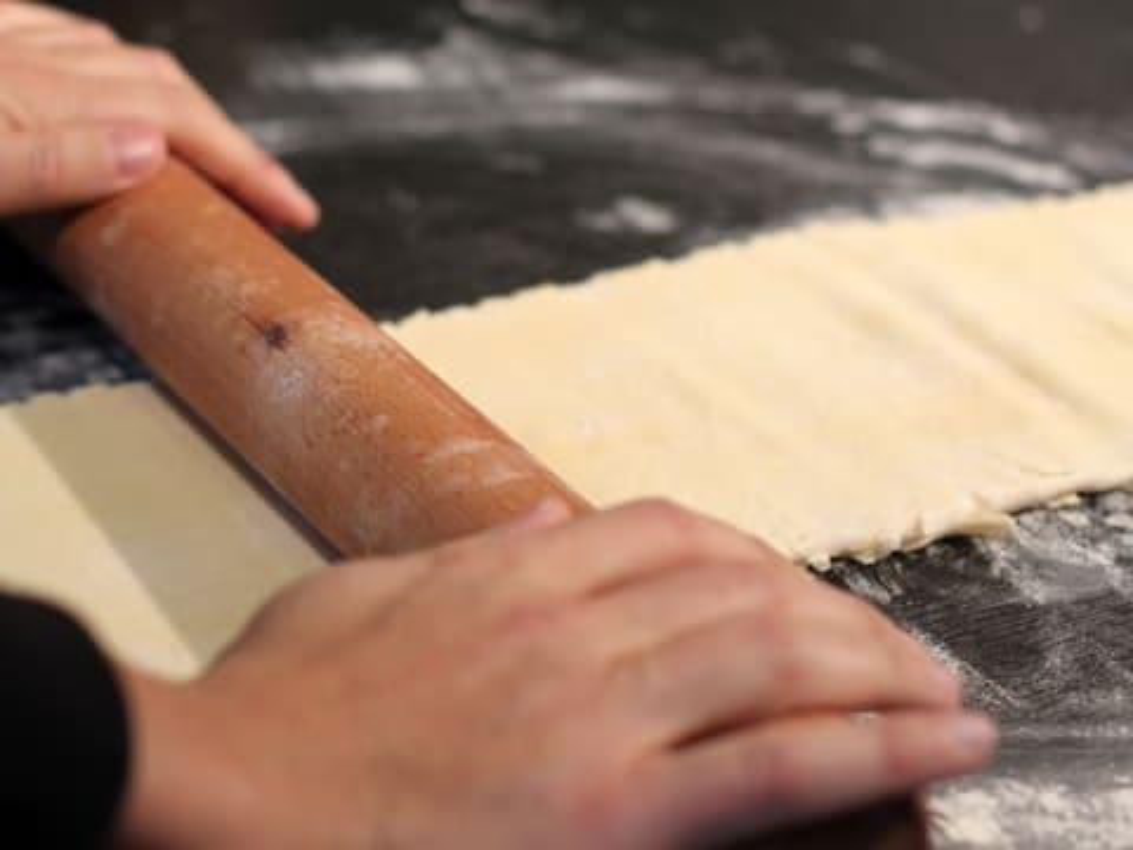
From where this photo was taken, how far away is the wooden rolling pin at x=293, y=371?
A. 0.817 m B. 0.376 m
A

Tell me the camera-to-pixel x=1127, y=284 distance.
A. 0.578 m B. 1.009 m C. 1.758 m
B

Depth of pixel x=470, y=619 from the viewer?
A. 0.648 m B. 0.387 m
A

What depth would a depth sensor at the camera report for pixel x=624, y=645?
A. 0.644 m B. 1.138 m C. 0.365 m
A

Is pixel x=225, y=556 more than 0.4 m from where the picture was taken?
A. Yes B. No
A

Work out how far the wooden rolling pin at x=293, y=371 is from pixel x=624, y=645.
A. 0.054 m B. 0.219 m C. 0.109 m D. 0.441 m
B

